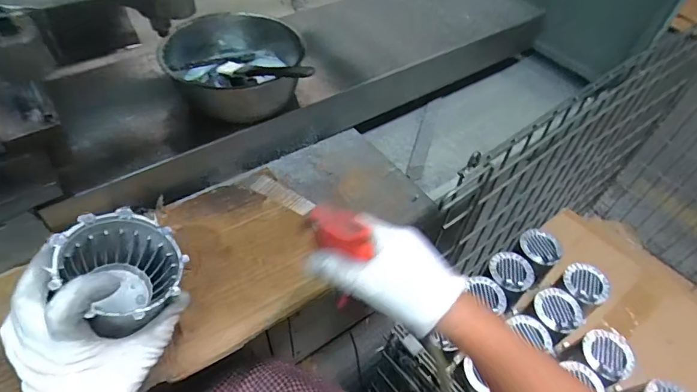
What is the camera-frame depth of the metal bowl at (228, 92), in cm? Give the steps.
Opposite edges: (161, 68), (314, 68)
Real size parallel to the image plane ≈ 21.9 cm
Size in pixels = 314 - 161 = 153 px
Focal length ≈ 420 px
Distance from the camera = focal length * real size / size in pixels = 420 * 21.9 / 153 = 60.1 cm
